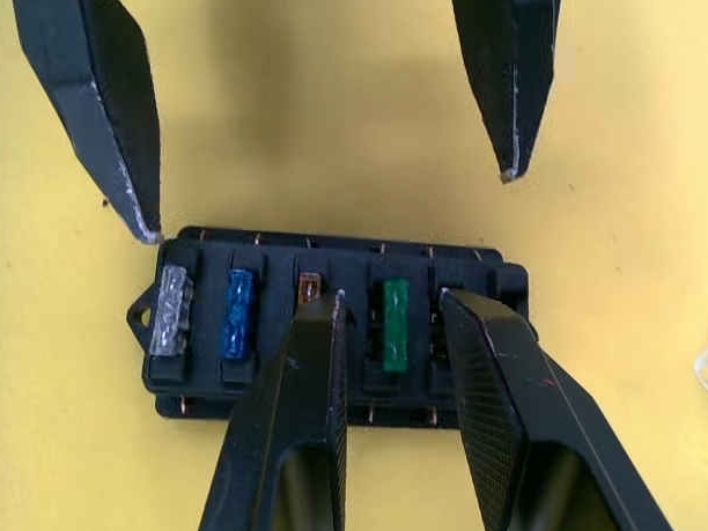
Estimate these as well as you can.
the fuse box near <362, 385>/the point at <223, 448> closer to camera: the point at <223, 448>
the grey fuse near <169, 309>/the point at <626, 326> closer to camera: the grey fuse near <169, 309>
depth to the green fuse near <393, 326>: 105mm
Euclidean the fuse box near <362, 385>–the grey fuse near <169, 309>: 47mm
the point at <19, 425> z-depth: 115mm
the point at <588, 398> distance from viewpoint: 65mm
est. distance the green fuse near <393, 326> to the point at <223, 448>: 53mm
